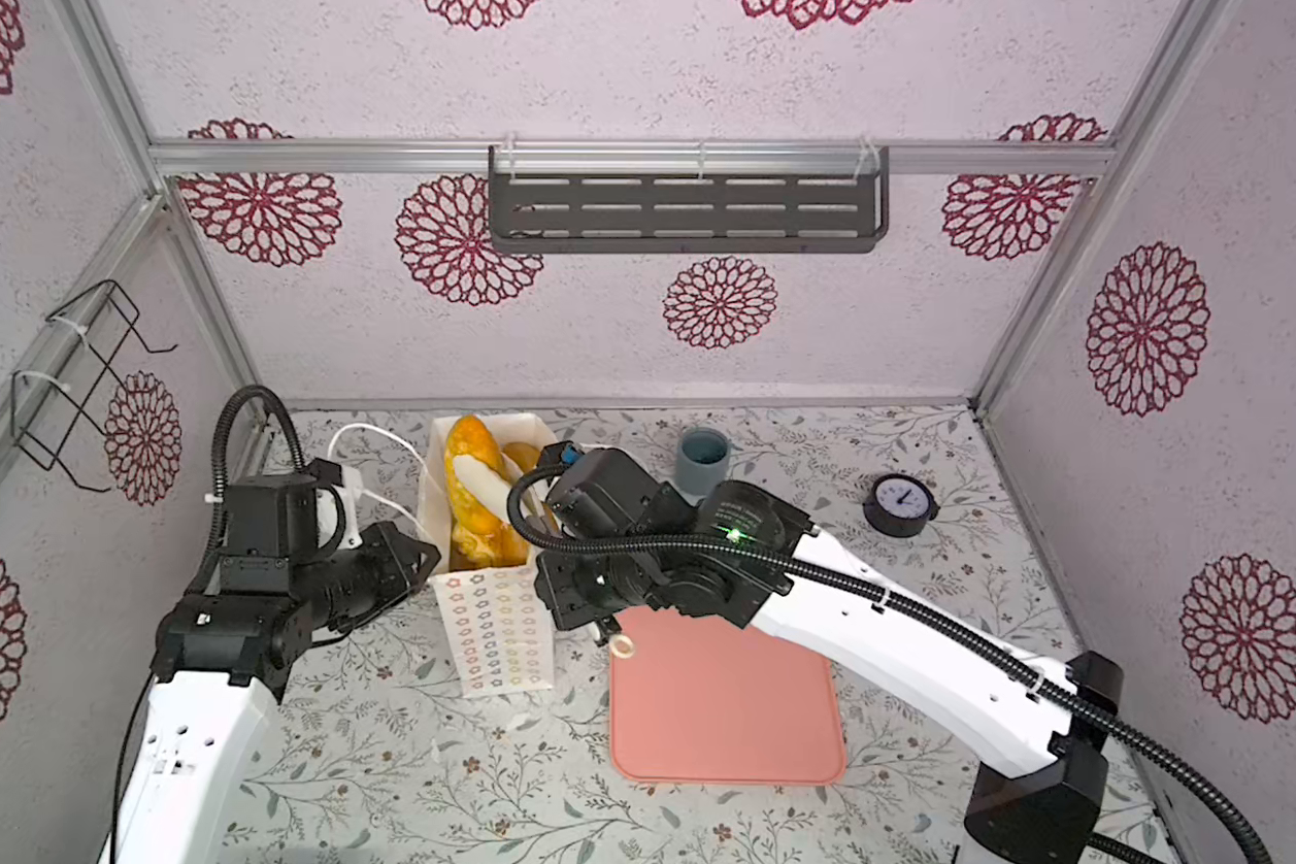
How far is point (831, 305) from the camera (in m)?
1.16
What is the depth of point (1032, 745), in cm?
42.8
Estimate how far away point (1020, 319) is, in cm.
114.5
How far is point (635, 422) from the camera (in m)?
1.22
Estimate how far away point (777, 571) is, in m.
0.46
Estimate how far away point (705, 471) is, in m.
1.13
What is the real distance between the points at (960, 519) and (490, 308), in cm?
75.1
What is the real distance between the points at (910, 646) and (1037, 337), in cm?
90.2
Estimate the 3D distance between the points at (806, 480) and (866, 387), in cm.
24.4
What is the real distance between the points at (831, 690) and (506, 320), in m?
0.69
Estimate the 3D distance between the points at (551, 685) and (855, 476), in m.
0.56
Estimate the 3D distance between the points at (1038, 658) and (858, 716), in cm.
49.1
